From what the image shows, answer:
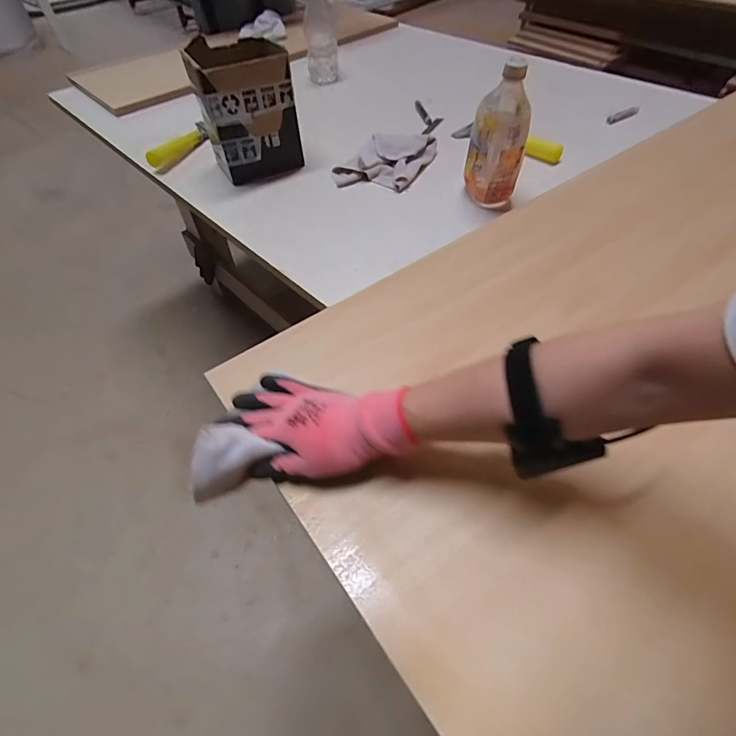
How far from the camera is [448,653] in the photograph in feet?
1.008

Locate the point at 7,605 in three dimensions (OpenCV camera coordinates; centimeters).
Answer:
(-89.2, 58.8, 104.7)

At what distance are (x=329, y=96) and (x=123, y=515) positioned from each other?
1258 mm

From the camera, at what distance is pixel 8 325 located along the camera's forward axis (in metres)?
1.522

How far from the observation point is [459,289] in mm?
561

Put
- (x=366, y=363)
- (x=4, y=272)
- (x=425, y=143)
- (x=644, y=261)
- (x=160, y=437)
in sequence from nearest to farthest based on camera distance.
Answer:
(x=366, y=363), (x=644, y=261), (x=425, y=143), (x=160, y=437), (x=4, y=272)

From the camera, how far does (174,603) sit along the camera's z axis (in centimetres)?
100.2

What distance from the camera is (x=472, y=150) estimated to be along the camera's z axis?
0.678 metres

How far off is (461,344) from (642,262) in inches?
12.30

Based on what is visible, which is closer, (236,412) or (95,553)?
(236,412)

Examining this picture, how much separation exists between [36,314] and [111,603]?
1.114 metres

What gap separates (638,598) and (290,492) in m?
0.294

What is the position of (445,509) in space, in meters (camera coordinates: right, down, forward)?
(0.066, 0.122, 0.363)

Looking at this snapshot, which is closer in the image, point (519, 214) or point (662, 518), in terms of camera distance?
point (662, 518)

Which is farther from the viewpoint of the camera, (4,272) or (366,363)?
(4,272)

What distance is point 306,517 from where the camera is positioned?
14.45 inches

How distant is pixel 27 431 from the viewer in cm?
135.0

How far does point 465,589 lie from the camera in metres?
0.332

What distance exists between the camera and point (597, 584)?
13.27 inches

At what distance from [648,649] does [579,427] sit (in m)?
0.183

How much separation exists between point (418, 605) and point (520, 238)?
1.660ft

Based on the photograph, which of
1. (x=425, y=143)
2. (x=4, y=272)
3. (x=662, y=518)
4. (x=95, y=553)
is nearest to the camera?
(x=662, y=518)

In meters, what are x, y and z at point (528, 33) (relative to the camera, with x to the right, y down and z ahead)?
(0.726, -1.516, 1.917)
